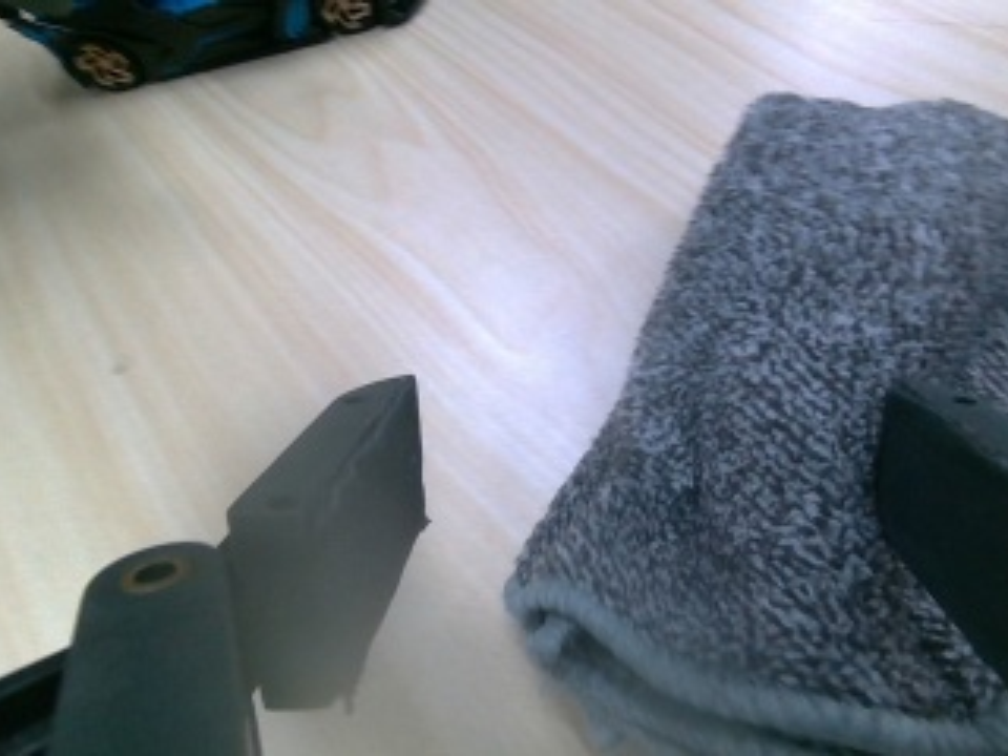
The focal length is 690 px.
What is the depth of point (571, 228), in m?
0.193
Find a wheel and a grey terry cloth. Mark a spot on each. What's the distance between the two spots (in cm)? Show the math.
Wheel: pixel (105, 67), depth ≈ 24.8 cm
Grey terry cloth: pixel (905, 247), depth ≈ 12.8 cm
Offset across the image ≈ 25.2 cm
Depth offset = 24.8 - 12.8 = 12.0 cm
Total distance = √(offset across the image² + depth offset²) = √(25.2² + 12.0²) = 27.9 cm
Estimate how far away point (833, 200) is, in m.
0.137
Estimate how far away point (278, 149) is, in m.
0.228
